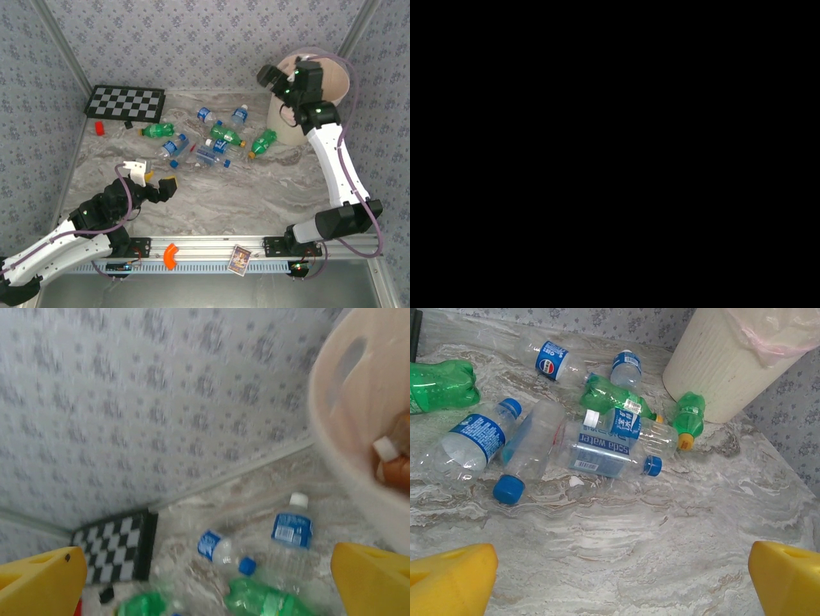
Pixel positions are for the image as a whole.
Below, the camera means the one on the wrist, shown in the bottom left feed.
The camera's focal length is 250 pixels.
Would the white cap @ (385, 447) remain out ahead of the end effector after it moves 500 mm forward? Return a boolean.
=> false
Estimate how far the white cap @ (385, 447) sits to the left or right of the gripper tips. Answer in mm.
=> 229 mm right
